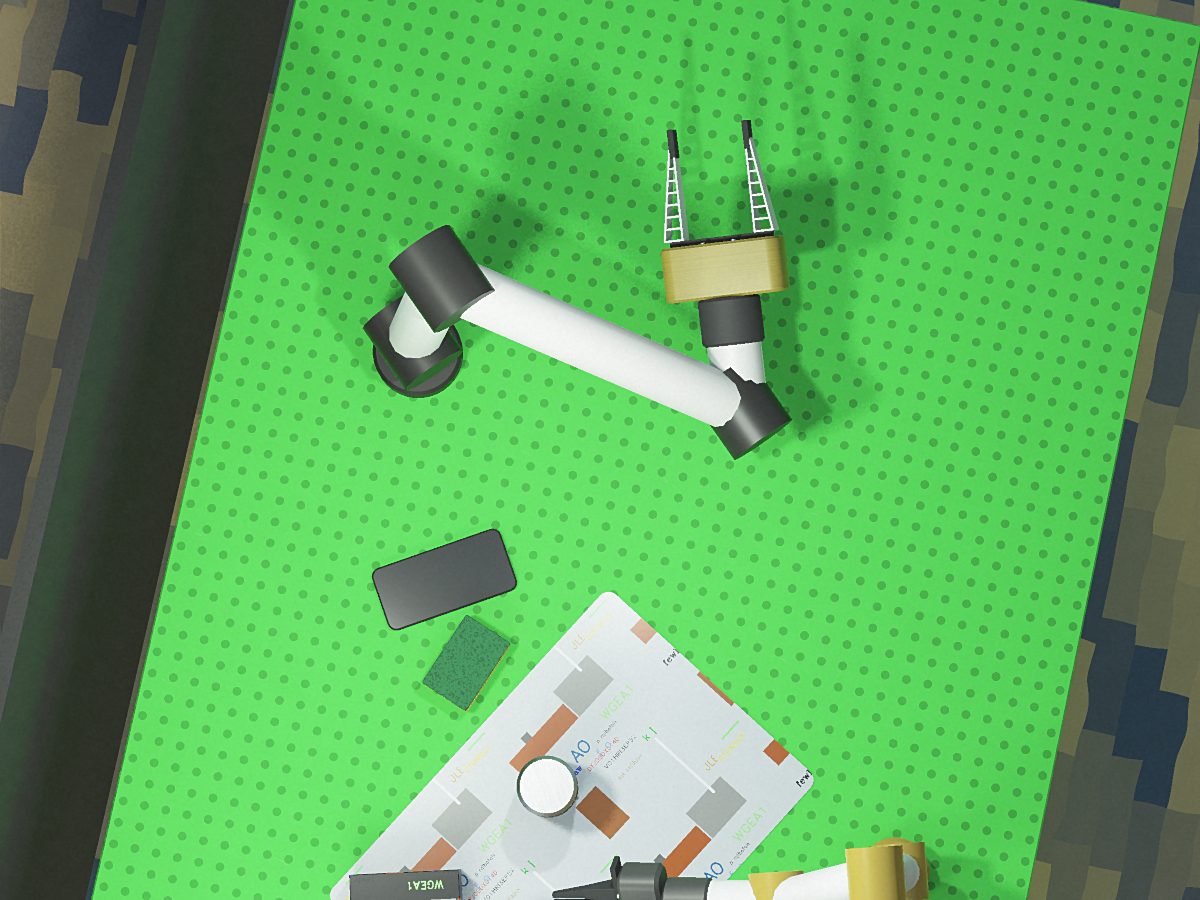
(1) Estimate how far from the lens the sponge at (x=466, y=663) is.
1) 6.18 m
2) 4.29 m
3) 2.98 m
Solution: 2
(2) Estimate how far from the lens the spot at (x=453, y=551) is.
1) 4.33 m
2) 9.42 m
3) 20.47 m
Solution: 1
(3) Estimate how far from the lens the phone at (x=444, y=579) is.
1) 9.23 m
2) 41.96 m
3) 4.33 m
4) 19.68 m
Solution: 3
